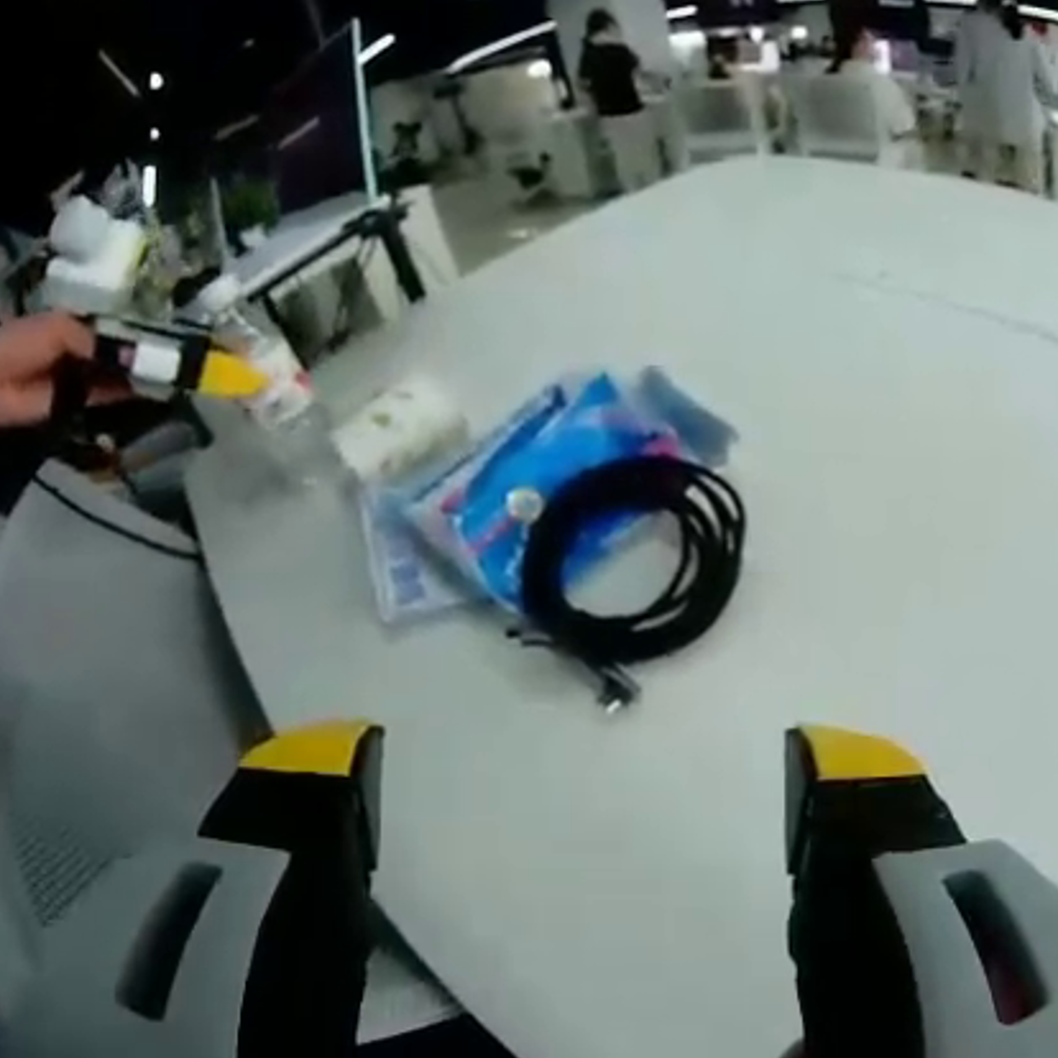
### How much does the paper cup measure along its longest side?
3.3 inches.

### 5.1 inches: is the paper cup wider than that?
No.

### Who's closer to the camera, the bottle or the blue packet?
The blue packet.

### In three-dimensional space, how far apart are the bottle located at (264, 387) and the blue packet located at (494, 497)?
7.5 inches.

